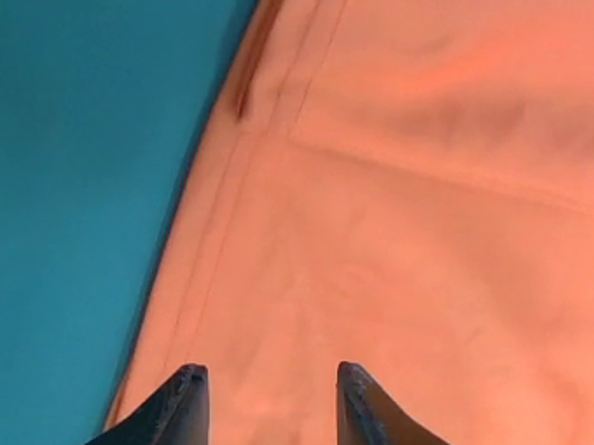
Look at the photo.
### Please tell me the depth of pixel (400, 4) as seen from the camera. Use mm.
Pixel (400, 4) sits about 195 millimeters away.

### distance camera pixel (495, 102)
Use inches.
Pixel (495, 102) sits about 8.7 inches away.

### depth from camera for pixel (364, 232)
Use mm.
About 225 millimeters.

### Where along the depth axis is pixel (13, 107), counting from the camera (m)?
0.169 meters, roughly.

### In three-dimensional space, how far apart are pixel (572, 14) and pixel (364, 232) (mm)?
Somewhere around 92 millimeters.

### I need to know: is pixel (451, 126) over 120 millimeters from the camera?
yes

